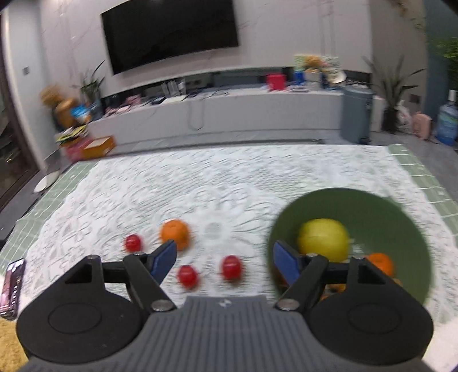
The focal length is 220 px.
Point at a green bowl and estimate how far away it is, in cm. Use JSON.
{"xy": [377, 225], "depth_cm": 23.5}
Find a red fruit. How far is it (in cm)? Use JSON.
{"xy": [231, 265], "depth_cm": 25.7}
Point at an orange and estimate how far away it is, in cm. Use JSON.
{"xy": [175, 230], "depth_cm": 30.2}
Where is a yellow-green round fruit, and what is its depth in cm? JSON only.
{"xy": [325, 237], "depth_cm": 22.5}
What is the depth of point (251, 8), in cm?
126.3
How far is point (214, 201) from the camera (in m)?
0.398
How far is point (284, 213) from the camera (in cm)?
24.1
